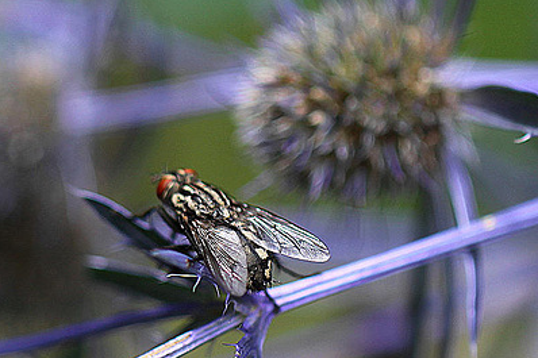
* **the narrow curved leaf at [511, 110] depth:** 62 mm
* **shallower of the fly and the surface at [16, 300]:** The fly
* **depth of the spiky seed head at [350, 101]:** 71 mm
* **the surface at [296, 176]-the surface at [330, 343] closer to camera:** The surface at [296, 176]
